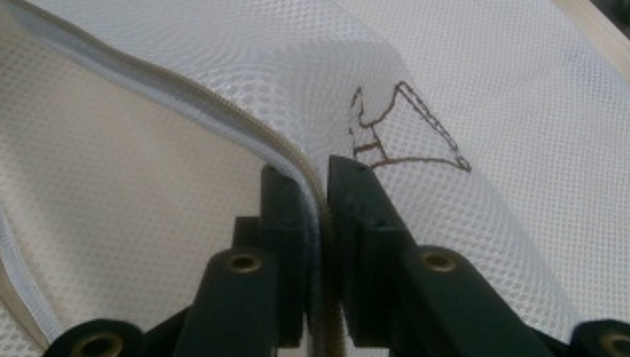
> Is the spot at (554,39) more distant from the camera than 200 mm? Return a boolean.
true
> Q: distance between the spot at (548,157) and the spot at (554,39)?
around 107 mm
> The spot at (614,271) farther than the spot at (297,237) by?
around 191 mm
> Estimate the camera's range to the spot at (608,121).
around 323 mm
